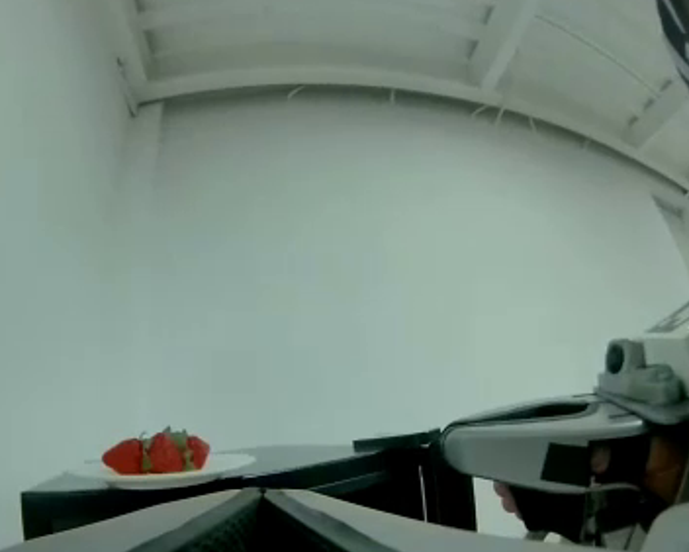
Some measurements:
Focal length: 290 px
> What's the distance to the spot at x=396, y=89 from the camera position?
It's 165.6 centimetres away.
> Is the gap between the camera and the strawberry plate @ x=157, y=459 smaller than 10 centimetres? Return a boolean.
false
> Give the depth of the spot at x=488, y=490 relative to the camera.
Around 94.2 centimetres.
